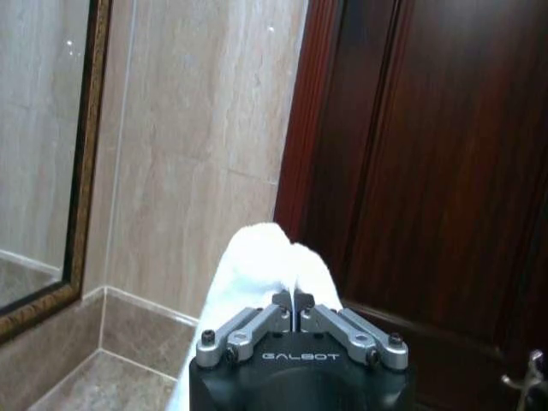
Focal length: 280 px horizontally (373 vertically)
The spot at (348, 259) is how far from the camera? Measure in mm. Estimated at 744 mm.
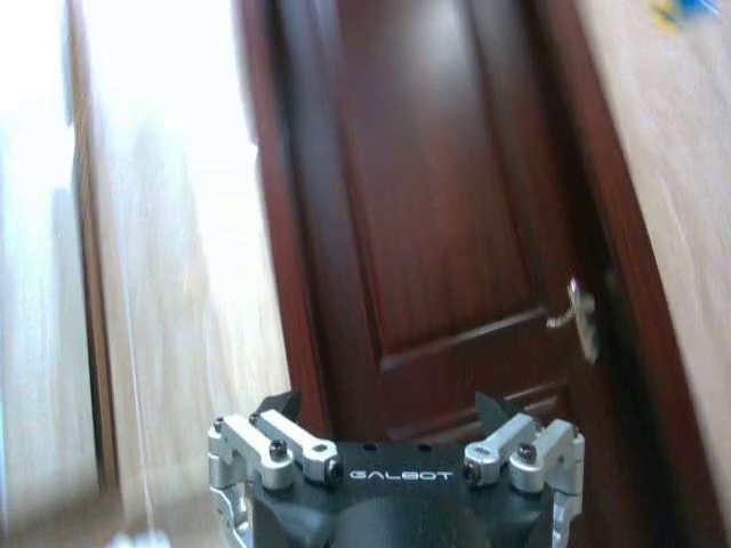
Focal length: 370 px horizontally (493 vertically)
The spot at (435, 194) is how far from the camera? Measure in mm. Estimated at 990 mm.
